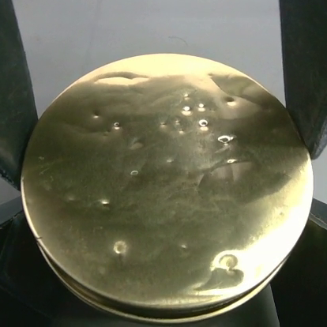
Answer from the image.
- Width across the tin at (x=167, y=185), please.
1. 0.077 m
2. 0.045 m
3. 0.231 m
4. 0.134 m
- 1.
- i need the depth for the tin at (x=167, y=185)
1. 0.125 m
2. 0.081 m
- 2.
